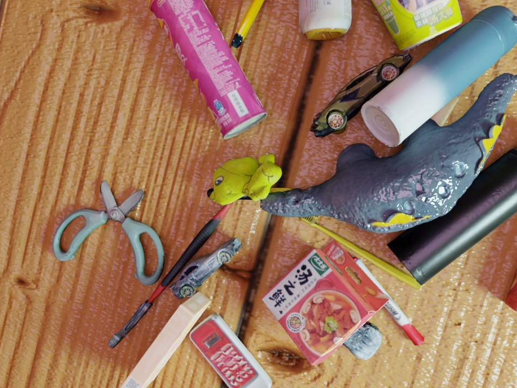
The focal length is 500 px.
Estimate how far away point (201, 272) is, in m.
0.689
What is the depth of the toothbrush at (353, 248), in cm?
68.9
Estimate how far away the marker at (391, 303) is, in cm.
68.9
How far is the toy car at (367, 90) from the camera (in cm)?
65.4
